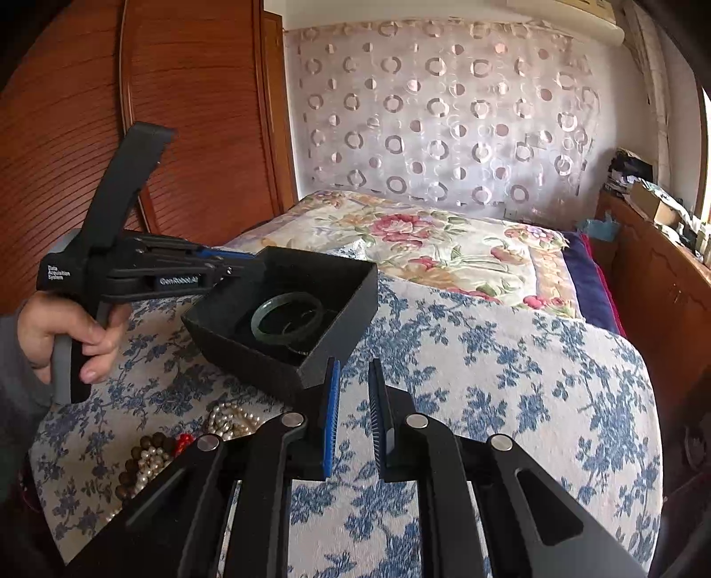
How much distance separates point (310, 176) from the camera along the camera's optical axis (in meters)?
2.190

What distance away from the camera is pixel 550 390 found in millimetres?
177

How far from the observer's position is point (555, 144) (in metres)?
1.253

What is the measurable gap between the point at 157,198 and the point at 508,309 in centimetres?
103.8

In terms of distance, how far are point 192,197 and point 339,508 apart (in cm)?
110.5

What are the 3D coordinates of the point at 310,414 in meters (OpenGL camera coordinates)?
(-0.014, -0.037, -0.084)

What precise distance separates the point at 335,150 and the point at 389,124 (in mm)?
500

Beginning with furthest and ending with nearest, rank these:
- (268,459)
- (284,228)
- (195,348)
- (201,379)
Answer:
(284,228) → (195,348) → (201,379) → (268,459)

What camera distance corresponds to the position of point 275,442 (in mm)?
67

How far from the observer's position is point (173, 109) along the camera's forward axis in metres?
0.638

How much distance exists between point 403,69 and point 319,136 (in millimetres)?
886

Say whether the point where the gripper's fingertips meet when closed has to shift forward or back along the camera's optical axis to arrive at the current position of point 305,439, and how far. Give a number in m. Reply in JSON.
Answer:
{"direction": "back", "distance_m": 0.056}

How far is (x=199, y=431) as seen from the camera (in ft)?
0.570

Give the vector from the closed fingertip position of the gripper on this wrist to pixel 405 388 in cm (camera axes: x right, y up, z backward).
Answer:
(3.8, -3.1, -7.2)

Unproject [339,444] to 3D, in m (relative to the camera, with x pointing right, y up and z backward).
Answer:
(-0.010, -0.098, -0.168)

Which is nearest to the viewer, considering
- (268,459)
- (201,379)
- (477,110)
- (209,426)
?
(268,459)

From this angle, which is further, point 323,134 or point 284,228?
point 323,134

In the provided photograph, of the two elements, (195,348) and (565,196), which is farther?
(565,196)

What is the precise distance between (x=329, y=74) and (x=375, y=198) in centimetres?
125.3

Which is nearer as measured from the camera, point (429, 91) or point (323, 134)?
point (429, 91)

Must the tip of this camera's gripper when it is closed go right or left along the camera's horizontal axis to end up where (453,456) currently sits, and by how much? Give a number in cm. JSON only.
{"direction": "right", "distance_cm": 2.6}

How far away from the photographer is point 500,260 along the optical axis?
0.884m

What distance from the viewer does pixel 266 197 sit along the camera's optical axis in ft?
4.183

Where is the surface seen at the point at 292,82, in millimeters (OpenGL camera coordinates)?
(-511, 1791, -1694)

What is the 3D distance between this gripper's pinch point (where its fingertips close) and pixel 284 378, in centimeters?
5.9

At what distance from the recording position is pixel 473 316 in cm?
25.6

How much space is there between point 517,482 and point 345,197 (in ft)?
4.732
